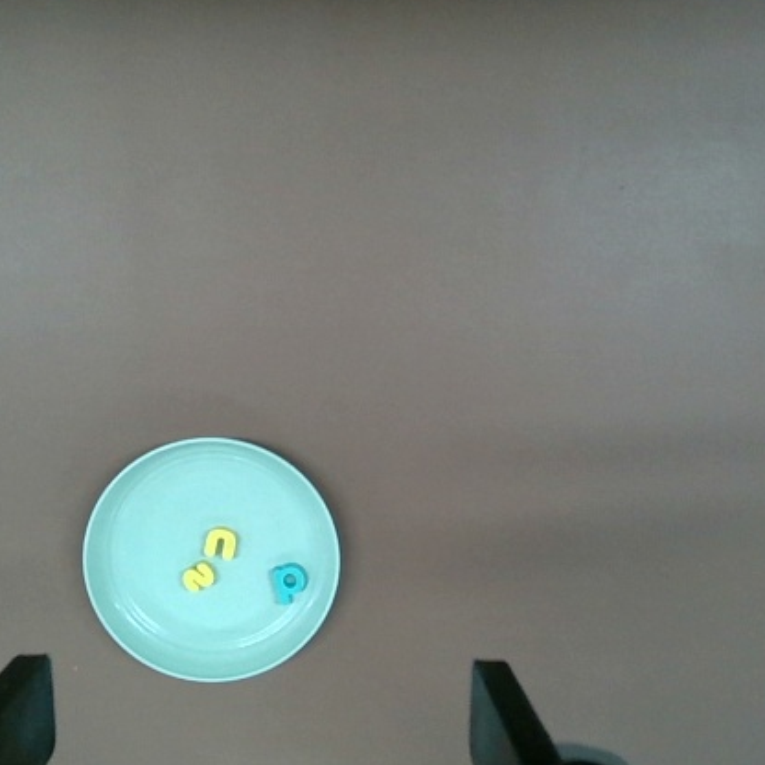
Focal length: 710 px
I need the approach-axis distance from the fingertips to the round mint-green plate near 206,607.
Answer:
398 mm
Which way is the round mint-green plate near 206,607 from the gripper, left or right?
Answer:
left
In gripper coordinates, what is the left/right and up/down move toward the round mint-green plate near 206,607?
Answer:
left 73 mm, down 142 mm
